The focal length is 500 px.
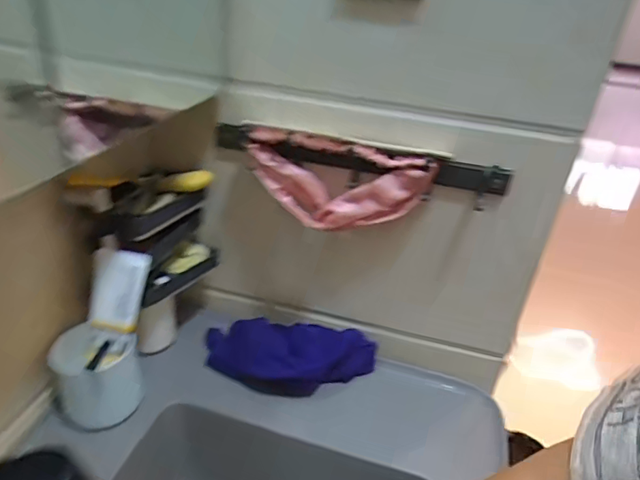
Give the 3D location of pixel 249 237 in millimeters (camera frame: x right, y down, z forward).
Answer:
(-95, -3, 684)

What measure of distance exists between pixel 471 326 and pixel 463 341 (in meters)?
0.028

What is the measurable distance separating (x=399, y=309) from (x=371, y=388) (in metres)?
0.109

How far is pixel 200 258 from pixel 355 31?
0.340 metres

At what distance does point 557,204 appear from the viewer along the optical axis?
21.05 inches

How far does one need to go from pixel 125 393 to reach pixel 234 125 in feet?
1.067

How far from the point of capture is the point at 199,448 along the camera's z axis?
68.5 cm

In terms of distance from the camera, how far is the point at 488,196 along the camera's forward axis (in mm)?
546

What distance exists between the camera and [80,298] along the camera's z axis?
56.6 centimetres

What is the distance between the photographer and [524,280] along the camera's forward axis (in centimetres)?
60.6

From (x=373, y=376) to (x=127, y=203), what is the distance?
376mm

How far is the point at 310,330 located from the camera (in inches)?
25.49

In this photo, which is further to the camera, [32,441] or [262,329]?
[262,329]

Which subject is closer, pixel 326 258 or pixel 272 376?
pixel 272 376

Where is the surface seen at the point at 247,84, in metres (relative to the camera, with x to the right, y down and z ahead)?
(-0.083, -0.178, 0.576)

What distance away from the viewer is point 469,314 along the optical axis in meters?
0.643

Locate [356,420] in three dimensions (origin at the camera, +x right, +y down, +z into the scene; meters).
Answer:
(0.048, 0.233, 0.651)

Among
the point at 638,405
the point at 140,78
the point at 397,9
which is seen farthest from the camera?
the point at 140,78

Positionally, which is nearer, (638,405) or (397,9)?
(638,405)

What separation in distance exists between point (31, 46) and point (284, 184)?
0.357 meters

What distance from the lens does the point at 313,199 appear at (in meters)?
0.577

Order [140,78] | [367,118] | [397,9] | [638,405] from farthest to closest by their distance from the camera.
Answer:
[140,78]
[367,118]
[397,9]
[638,405]

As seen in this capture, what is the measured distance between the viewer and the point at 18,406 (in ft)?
1.749
